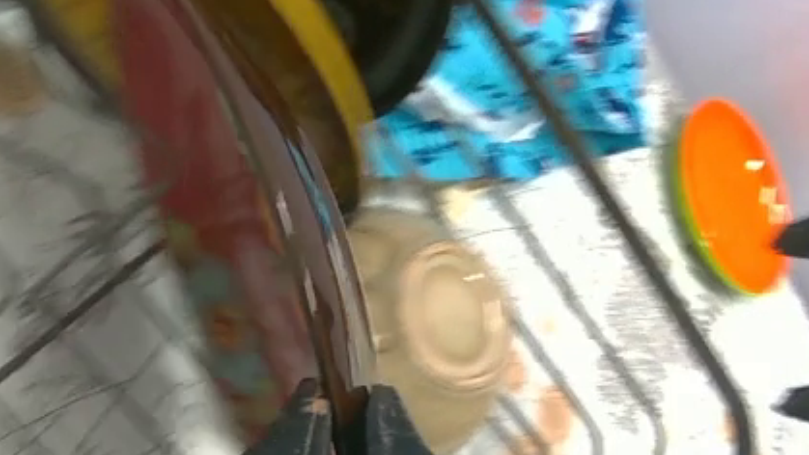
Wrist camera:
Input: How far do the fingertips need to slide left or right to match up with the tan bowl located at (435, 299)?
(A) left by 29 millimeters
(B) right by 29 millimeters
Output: (B)
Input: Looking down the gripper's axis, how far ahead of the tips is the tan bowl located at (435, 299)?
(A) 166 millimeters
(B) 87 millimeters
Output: (B)
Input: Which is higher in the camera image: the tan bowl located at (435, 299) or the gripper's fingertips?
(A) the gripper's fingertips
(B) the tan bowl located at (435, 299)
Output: (B)
